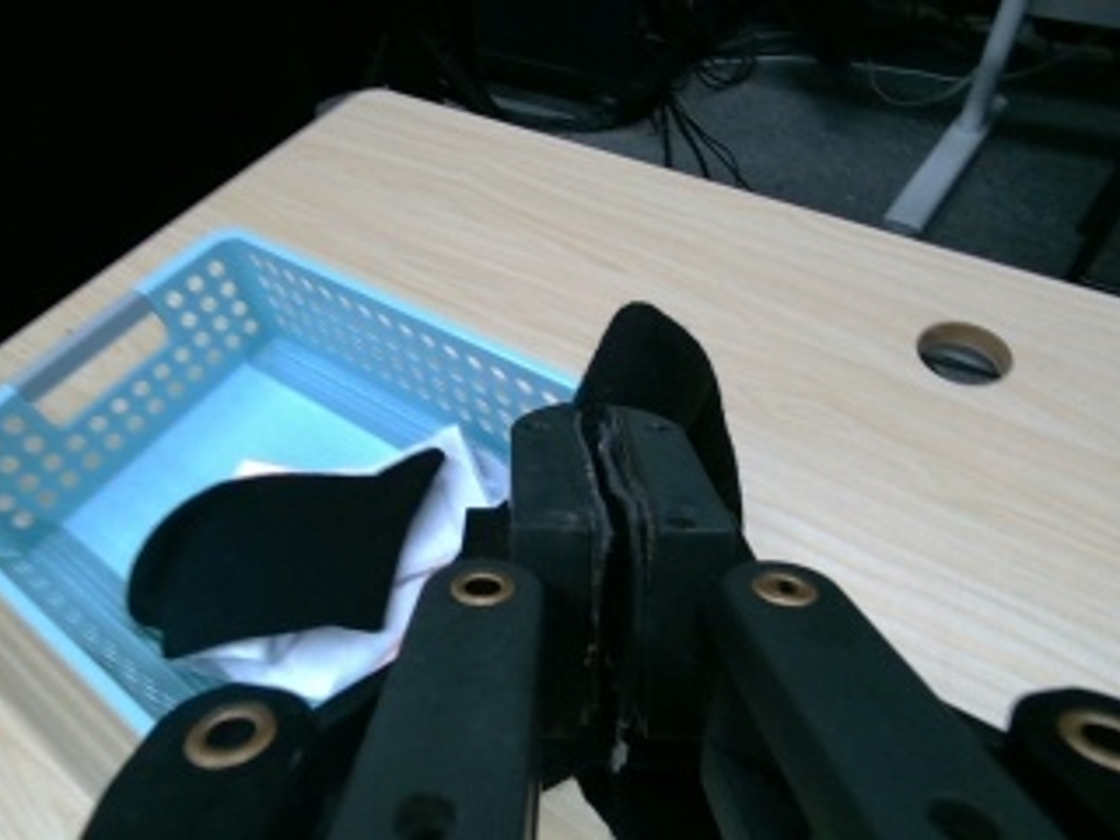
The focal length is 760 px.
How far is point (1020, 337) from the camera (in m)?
0.432
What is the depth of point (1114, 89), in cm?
161.2
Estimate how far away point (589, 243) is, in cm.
52.6
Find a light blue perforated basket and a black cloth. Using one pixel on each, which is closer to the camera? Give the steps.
Light blue perforated basket: at (295, 372), depth ~ 47.4 cm
Black cloth: at (264, 561), depth ~ 35.5 cm
Comparison: 35.5 < 47.4
Closer to the camera: black cloth
